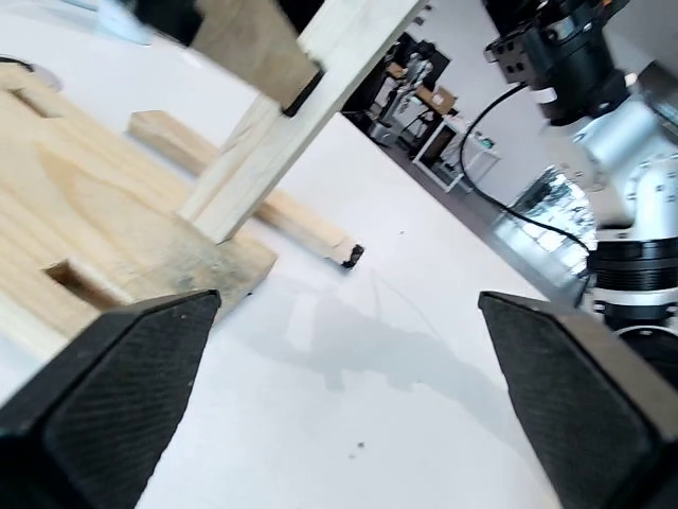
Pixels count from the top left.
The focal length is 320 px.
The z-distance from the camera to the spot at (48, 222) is 15.8 centimeters.
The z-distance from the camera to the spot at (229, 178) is 19.7 centimeters.
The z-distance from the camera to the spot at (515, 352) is 7.9 centimeters.
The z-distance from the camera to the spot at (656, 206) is 22.9 centimeters.
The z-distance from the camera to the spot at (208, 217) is 20.8 centimeters.
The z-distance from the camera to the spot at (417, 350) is 29.3 centimeters.
